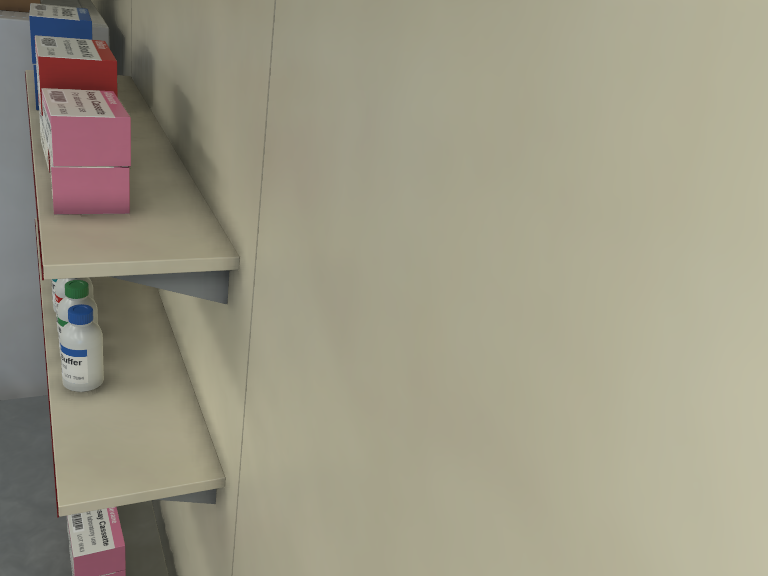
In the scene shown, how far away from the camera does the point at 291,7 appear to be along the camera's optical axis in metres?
0.735

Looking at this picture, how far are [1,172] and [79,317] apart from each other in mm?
913

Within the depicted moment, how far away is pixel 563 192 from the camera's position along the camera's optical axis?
378 mm

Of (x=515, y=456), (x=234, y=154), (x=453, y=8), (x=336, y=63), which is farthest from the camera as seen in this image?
(x=234, y=154)

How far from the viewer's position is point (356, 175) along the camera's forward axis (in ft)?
2.017

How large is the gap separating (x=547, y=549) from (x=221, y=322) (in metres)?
0.778

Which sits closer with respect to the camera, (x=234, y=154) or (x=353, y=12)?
(x=353, y=12)

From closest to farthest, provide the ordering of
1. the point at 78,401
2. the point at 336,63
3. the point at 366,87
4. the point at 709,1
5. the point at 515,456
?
the point at 709,1
the point at 515,456
the point at 366,87
the point at 336,63
the point at 78,401

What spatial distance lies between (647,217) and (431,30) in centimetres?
23.1

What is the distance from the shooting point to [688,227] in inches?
12.09

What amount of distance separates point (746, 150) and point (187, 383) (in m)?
1.204

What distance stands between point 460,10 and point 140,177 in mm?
865

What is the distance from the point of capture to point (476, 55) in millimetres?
442

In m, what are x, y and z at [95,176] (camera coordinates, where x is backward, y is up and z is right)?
(-1.010, 0.154, -0.399)

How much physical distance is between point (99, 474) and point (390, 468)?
2.268 feet

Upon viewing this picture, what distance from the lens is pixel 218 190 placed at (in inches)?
42.04

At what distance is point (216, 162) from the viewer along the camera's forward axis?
106.8 cm

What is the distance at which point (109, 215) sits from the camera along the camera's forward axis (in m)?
1.038

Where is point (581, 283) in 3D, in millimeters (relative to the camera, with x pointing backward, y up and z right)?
(-370, 2, 100)

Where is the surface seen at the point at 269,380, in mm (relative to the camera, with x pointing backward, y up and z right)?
(-889, -113, -139)

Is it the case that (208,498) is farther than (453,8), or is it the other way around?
(208,498)

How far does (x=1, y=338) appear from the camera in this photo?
2.113m

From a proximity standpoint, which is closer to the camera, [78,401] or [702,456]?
[702,456]
